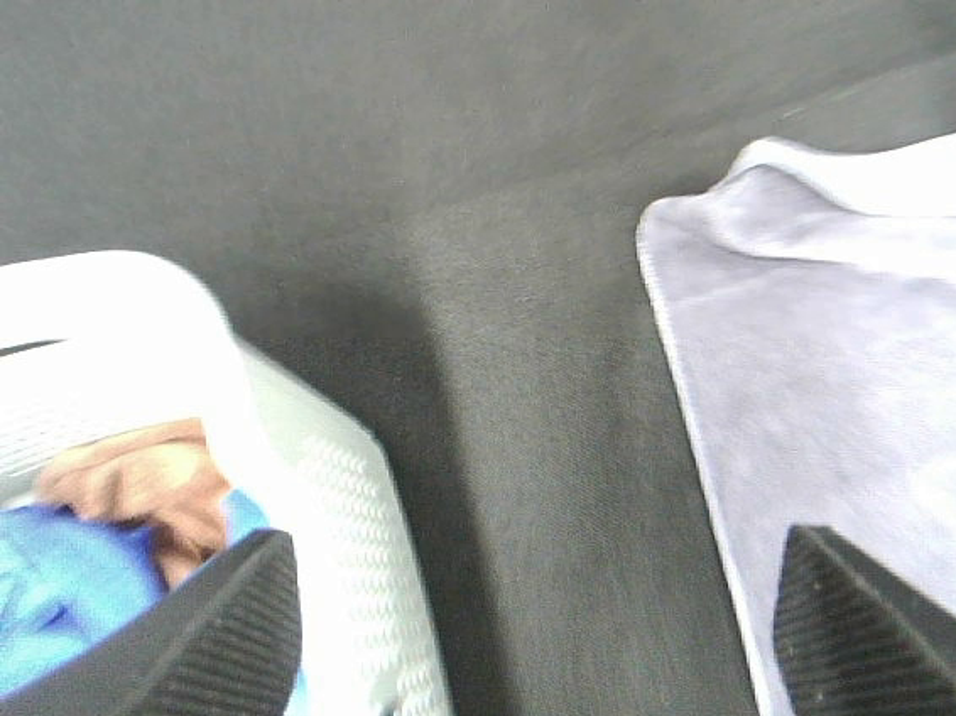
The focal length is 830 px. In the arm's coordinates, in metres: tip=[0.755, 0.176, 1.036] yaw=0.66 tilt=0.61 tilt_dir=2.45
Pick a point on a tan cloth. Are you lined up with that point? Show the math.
Tan cloth: at (144, 482)
Spot straight below the gripper: (613, 575)
Offset right in the image: about -0.223 m
Offset up in the image: about 0.042 m
Image right, in the arm's axes = (cos(yaw), sin(yaw)) = (cos(0.66), sin(0.66)) = (0.790, 0.613)
Image up, in the arm's axes = (-sin(yaw), cos(yaw)) = (-0.613, 0.790)
Move = offset right * image right + offset up * image up = -0.223 * (0.790, 0.613) + 0.042 * (-0.613, 0.790) = (-0.202, -0.104) m
New position = tip + move = (0.755, 0.176) + (-0.202, -0.104) = (0.553, 0.072) m
Distance to move = sqrt((-0.202)^2 + (-0.104)^2) = 0.227 m
Lined up (within 0.02 m)? 0.227 >= 0.02, so no
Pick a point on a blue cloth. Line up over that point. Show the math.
Blue cloth: at (85, 591)
Spot straight below the gripper: (613, 575)
Offset right in the image: about -0.222 m
Offset up in the image: about -0.009 m
Image right, in the arm's axes = (cos(yaw), sin(yaw)) = (cos(0.66), sin(0.66)) = (0.790, 0.613)
Image up, in the arm's axes = (-sin(yaw), cos(yaw)) = (-0.613, 0.790)
Move = offset right * image right + offset up * image up = -0.222 * (0.790, 0.613) + (-0.009) * (-0.613, 0.790) = (-0.170, -0.143) m
New position = tip + move = (0.755, 0.176) + (-0.170, -0.143) = (0.585, 0.033) m
Distance to move = sqrt((-0.170)^2 + (-0.143)^2) = 0.222 m
Already lined up (within 0.02 m)? 0.222 >= 0.02, so no
